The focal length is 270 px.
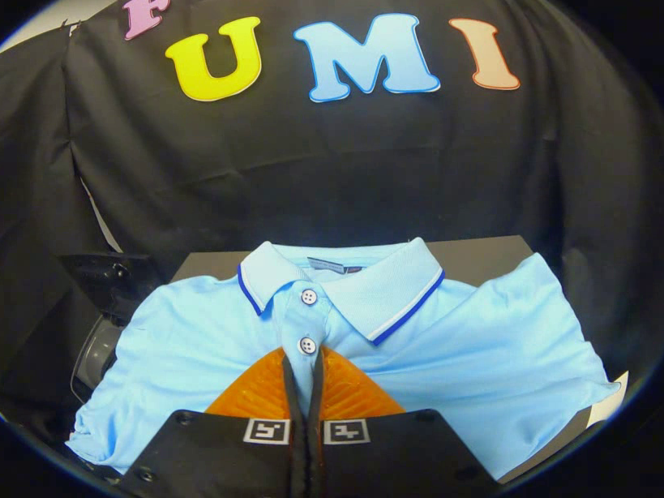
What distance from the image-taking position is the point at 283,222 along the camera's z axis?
86.8cm

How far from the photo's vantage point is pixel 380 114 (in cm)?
61.4

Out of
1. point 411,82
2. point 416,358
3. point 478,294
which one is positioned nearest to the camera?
point 416,358

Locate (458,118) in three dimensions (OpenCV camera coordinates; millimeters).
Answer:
(348, -394, 572)

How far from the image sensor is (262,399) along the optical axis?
0.289 ft

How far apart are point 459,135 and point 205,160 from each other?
0.759m

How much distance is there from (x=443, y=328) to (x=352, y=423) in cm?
10.3

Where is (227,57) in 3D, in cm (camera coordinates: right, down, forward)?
(-28.8, -63.9, 52.8)

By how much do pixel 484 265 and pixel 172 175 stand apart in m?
0.894

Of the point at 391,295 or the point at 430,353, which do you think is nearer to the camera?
the point at 430,353

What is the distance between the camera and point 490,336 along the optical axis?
137 millimetres

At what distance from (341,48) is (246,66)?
0.912 feet

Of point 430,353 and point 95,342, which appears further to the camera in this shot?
point 95,342

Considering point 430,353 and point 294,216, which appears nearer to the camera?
point 430,353

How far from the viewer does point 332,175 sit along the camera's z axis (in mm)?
752

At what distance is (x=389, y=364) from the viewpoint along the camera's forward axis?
5.47 inches

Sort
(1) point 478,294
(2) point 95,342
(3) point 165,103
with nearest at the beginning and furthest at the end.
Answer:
(1) point 478,294
(2) point 95,342
(3) point 165,103

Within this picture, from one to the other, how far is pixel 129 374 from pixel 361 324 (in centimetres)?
18.5

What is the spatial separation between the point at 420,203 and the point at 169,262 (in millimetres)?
952

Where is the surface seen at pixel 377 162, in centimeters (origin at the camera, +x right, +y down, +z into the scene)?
(13.1, -27.7, 70.6)

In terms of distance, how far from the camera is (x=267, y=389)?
96 millimetres

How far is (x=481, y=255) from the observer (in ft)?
0.773

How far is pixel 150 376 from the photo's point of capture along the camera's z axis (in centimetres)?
13.8
